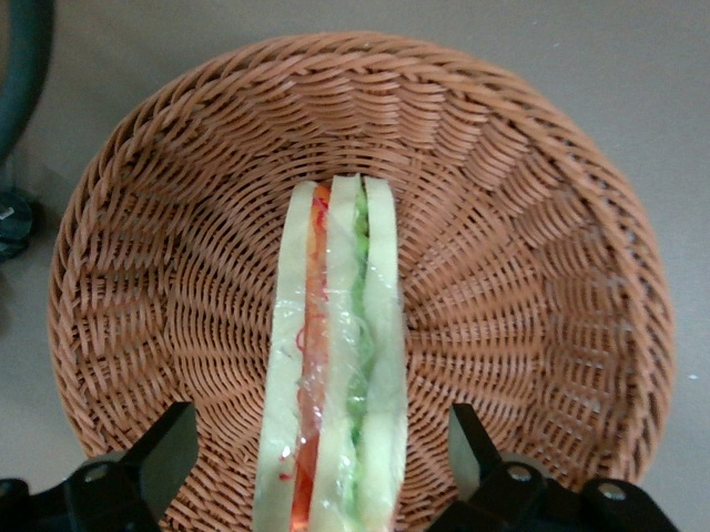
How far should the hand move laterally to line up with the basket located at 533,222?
Probably 9.6 cm to the right.
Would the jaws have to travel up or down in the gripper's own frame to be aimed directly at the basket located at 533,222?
It's up.
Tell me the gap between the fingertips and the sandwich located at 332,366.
About 2.1 cm straight-line.
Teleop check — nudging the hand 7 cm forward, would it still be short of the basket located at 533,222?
no
